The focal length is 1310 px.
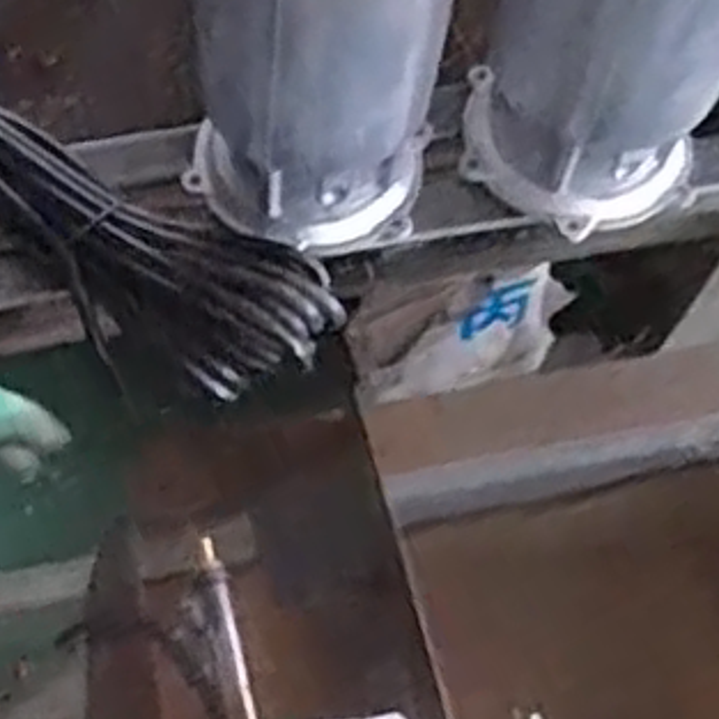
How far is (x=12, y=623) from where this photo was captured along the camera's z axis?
1368 mm

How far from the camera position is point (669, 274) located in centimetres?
95.9

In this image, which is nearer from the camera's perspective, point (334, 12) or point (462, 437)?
point (334, 12)

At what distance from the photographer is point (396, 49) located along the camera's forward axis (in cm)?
59.3

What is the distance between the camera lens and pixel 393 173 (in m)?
0.727

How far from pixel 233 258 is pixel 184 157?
0.111m

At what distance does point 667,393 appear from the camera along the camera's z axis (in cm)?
72.0

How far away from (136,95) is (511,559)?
0.350 meters

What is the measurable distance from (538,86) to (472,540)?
262mm

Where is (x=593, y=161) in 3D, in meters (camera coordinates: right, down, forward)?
(0.123, -0.105, 0.714)

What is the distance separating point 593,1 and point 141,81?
0.954ft

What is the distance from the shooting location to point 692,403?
72.1 cm

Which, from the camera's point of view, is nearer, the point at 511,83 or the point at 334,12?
the point at 334,12

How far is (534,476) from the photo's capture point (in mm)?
713

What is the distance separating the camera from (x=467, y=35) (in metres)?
0.773

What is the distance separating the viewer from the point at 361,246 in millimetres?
724

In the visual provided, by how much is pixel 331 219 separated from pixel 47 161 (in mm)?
157

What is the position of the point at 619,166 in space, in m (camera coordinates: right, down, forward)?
(0.138, -0.104, 0.723)

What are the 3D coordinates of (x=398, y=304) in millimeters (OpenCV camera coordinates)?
(41, -61, 1453)

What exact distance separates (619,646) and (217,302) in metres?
0.313
